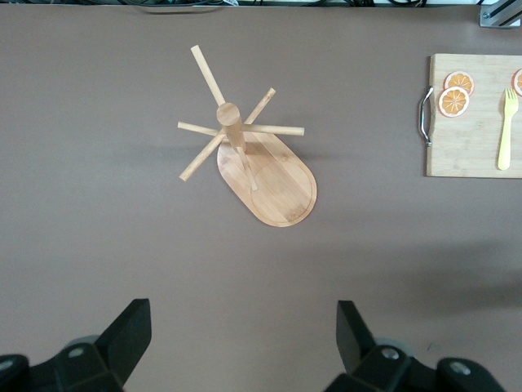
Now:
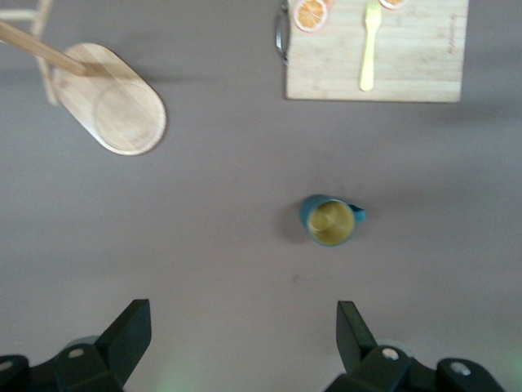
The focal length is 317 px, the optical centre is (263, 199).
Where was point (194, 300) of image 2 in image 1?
[330, 367]
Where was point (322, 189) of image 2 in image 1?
[457, 260]
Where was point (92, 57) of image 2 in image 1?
[254, 138]
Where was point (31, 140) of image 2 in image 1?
[189, 210]
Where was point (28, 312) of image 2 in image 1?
[169, 376]
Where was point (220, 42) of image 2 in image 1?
[368, 124]
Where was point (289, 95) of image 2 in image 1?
[431, 174]
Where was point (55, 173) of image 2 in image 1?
[208, 242]
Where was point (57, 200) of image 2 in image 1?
[207, 267]
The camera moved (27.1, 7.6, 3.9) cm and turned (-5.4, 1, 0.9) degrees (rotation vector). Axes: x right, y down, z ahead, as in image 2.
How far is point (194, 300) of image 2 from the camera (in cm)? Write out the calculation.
In image 1: (330, 367)
Lens distortion: small
Corrected for the turn = (330, 367) rotated by (5.4, -1, -0.9) degrees = (324, 329)
Disparity in x = 324 - 194 = 130 px
Pixels from centre = 324 - 263 = 61 px
Depth = (focal length * move right - pixels from centre * move ahead) / disparity = (317 * 27.1 - 61 * 3.9) / 130 = (8590.7 - 237.9) / 130 = 8352.8 / 130 = 64.3 cm
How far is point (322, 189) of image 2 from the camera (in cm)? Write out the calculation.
In image 1: (457, 260)
Lens distortion: small
Corrected for the turn = (457, 260) rotated by (5.4, -1, -0.9) degrees = (448, 226)
Disparity in x = 448 - 322 = 126 px
Pixels from centre = 448 - 263 = 185 px
Depth = (focal length * move right - pixels from centre * move ahead) / disparity = (317 * 27.1 - 185 * 3.9) / 126 = (8590.7 - 721.5) / 126 = 7869.2 / 126 = 62.5 cm
